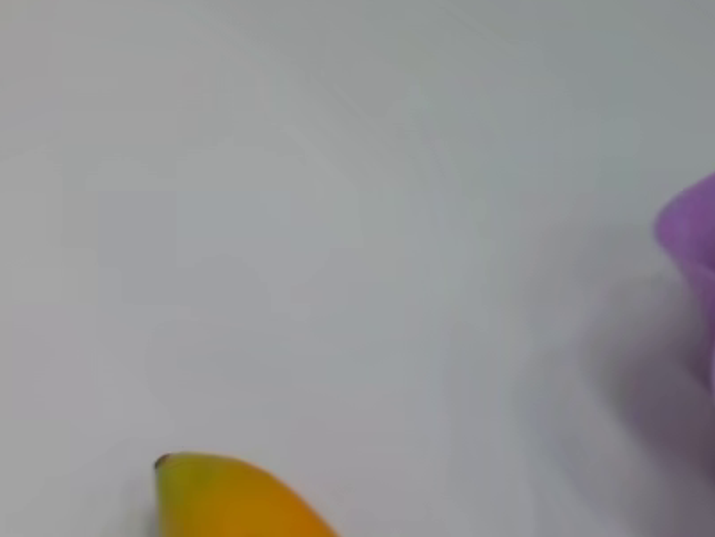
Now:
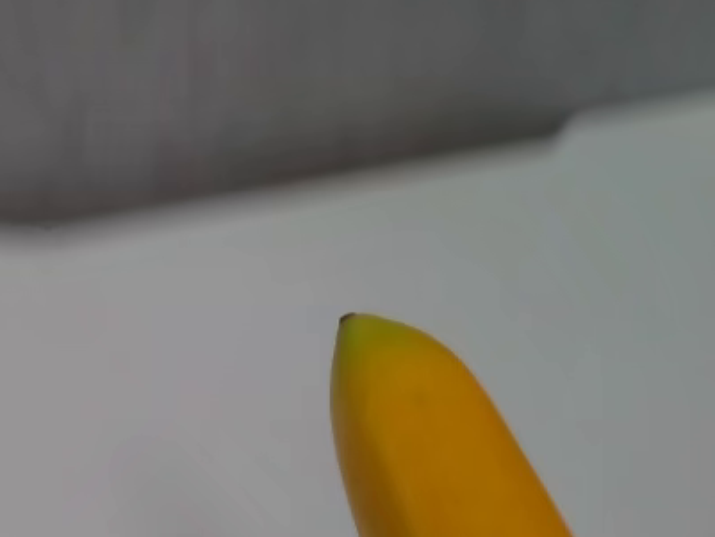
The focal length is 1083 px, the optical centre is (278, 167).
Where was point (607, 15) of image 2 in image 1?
out of view
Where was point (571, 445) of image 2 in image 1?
[441, 148]
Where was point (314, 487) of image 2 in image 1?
[189, 171]
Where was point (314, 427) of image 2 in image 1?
[193, 122]
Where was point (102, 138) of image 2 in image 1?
out of view
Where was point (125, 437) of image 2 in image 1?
[1, 121]
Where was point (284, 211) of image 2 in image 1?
out of view
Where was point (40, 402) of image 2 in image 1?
out of view
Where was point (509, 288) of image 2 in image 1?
[397, 18]
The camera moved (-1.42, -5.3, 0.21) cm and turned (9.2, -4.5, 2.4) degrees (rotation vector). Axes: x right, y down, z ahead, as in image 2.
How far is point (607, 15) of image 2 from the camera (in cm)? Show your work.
In image 1: out of view, so can't triangulate
Estimated depth ≈ 70.4 cm
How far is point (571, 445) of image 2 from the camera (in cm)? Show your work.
In image 1: (441, 148)
Lens distortion: small
Corrected for the turn = (441, 148) rotated by (-9.2, 4.5, -2.4) degrees = (534, 315)
Parallax in y = 315 - 445 = -130 px
Pixels from centre = 315 - 167 = 148 px
Depth = (focal length · move down - pixels from centre · move ahead) / parallax = (1083 · (-5.3) - 148 · 0.21) / (-130) = (-5739.9 - 31.08) / (-130) = -5770.98 / (-130) = 44.4 cm
